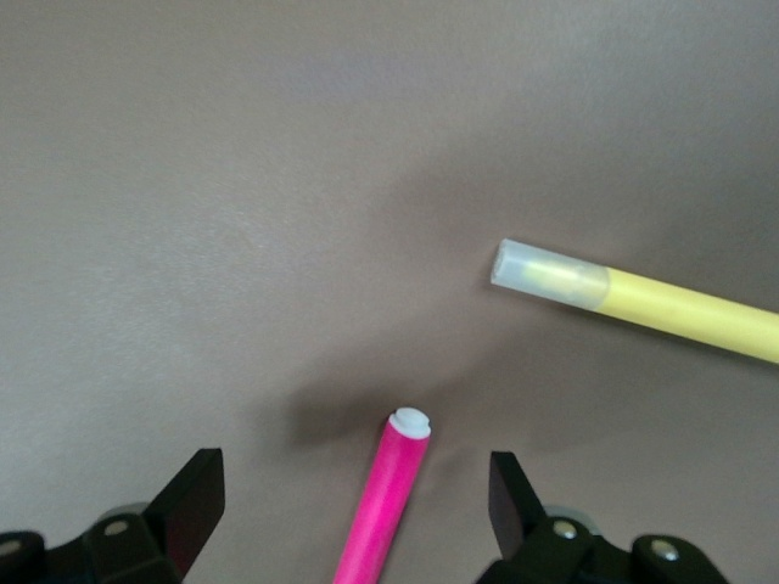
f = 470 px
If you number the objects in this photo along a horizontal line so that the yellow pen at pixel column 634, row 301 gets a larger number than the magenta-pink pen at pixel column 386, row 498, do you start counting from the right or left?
Left
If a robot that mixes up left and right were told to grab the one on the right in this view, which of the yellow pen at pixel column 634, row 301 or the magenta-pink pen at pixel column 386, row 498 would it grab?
The magenta-pink pen
